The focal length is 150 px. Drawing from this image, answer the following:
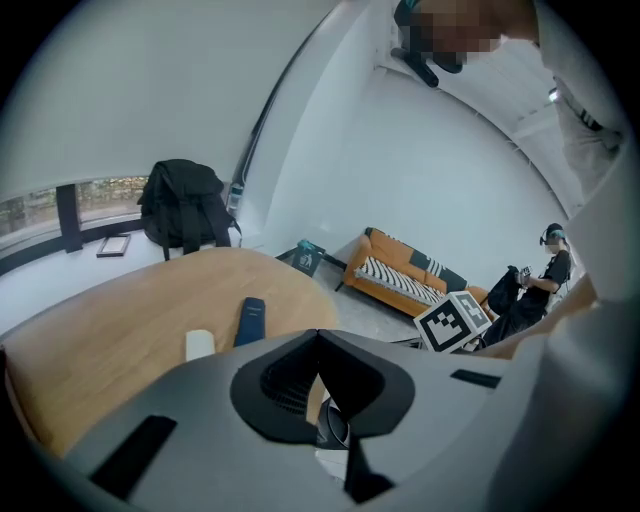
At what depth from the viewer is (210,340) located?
0.656 ft

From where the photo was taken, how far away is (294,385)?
0.243ft

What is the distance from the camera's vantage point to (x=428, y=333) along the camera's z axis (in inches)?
6.15

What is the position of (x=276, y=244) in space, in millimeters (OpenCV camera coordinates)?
(-331, -108, 1230)

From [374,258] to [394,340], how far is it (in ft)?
2.550

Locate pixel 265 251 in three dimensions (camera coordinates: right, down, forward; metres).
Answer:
(-0.384, -0.045, 1.106)

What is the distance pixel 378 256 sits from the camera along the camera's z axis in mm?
1462

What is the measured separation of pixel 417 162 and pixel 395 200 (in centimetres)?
52.6

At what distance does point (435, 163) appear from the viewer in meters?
1.283

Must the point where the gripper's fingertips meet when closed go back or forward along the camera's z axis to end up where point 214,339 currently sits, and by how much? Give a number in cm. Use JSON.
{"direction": "forward", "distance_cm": 11.4}

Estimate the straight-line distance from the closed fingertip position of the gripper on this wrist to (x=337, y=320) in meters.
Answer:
0.326

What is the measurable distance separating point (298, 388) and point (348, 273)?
1.222 m

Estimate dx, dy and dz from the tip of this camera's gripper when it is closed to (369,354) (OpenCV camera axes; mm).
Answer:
(20, -3, -42)

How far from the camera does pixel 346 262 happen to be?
6.290 ft

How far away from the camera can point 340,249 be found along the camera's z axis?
188.2 cm

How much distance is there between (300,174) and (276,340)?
3.775 ft

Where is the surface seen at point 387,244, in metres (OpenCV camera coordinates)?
(0.761, -0.139, 1.518)

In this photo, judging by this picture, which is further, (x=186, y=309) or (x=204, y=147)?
(x=204, y=147)

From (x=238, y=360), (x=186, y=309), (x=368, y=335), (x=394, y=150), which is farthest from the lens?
(x=394, y=150)

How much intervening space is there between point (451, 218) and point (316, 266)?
166.7cm

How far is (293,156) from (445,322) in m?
1.027

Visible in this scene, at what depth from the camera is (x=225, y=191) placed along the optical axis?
76.9 centimetres

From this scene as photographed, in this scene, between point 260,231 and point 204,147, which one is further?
point 260,231

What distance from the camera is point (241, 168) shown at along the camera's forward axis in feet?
2.725

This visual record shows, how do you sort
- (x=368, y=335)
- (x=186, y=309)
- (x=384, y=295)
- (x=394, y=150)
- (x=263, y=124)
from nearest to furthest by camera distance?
(x=186, y=309) → (x=263, y=124) → (x=368, y=335) → (x=384, y=295) → (x=394, y=150)

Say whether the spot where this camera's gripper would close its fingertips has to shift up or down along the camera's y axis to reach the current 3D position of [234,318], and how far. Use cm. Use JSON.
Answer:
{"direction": "down", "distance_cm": 7.6}
